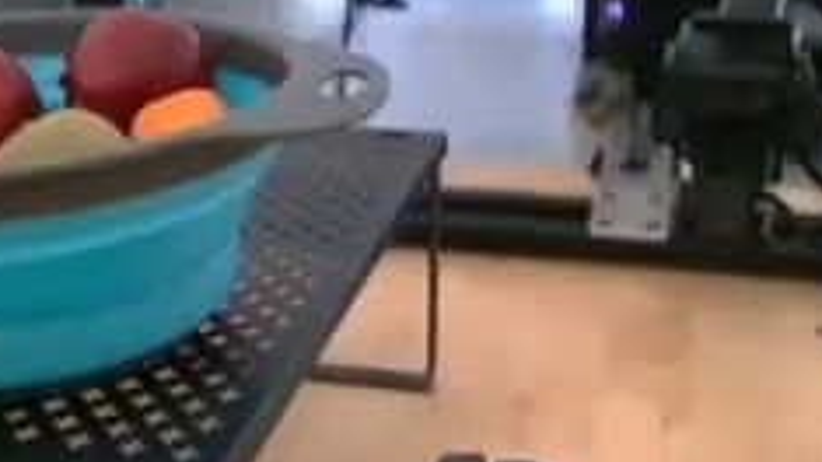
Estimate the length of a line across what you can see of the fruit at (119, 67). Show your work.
Physical size ≈ 4.9 cm
Endpoints: (66, 96), (193, 30)
Size in the image = √((193 − 66)² + (96 − 30)²) = 143 px
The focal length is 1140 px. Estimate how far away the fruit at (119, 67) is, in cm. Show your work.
Distance from the camera = focal length × physical size ÷ size in the image = 1140 × 4.9 ÷ 143 = 39.1 cm
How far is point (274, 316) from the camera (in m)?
0.372
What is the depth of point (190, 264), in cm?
32.0
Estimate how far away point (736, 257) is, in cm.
72.1
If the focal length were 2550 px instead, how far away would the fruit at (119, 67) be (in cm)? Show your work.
Distance from the camera = focal length × physical size ÷ size in the image = 2550 × 4.9 ÷ 143 = 87.4 cm
